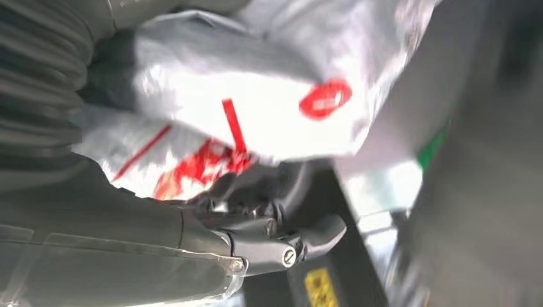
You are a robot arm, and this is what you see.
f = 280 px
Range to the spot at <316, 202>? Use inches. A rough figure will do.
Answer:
I'd estimate 13 in.
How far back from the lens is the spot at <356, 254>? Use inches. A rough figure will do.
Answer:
About 12 in.
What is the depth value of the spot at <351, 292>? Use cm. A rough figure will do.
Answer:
Depth: 28 cm.
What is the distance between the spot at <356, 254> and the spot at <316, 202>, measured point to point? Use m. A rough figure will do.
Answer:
About 0.07 m, straight-line.
